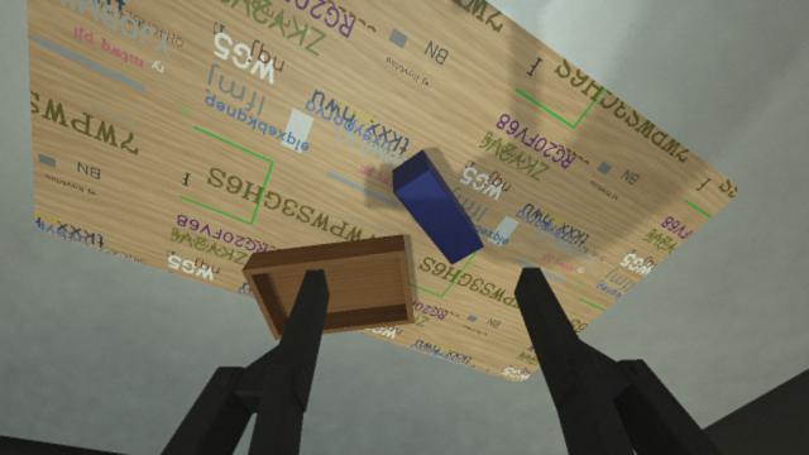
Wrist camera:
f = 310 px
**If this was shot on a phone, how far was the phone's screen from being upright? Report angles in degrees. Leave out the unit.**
59

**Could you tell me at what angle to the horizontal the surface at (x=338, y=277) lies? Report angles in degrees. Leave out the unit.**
0

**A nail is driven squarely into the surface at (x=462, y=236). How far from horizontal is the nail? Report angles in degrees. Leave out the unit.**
90

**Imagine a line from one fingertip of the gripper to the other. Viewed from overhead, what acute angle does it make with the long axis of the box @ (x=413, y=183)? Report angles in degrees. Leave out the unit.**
55

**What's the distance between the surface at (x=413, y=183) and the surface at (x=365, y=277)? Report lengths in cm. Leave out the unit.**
11

